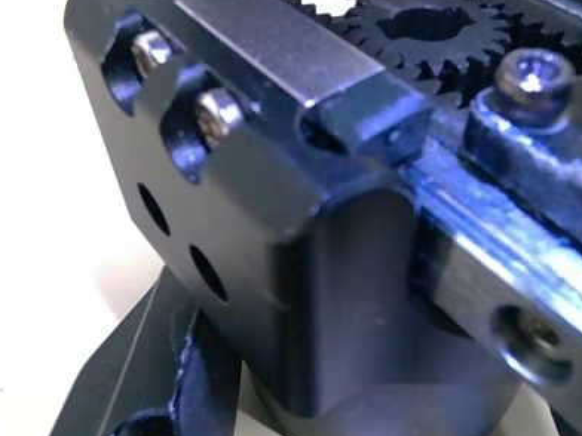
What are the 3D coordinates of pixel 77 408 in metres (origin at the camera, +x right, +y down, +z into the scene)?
(-0.022, 0.020, 0.063)

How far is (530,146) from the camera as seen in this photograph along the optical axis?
49 millimetres

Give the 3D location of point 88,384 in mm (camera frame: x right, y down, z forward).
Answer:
(-22, 18, 65)

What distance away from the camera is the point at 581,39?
0.191 feet

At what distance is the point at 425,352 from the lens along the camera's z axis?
0.209 ft

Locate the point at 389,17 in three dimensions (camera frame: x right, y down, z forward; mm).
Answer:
(11, -22, 62)

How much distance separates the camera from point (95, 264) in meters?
0.105

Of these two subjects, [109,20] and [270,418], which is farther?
[270,418]

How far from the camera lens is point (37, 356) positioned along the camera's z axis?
94 millimetres

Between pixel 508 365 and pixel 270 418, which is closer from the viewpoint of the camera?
pixel 508 365

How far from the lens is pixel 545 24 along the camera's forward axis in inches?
2.35

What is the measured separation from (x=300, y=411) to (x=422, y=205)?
0.087 ft

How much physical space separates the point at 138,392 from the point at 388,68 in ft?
0.137

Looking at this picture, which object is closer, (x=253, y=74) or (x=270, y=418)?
(x=253, y=74)

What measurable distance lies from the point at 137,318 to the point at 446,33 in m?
0.049

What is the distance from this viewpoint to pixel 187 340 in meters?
0.067

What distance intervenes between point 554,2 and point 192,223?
46mm

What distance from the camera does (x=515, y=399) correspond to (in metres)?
0.092

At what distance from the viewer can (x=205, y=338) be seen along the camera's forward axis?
0.071m
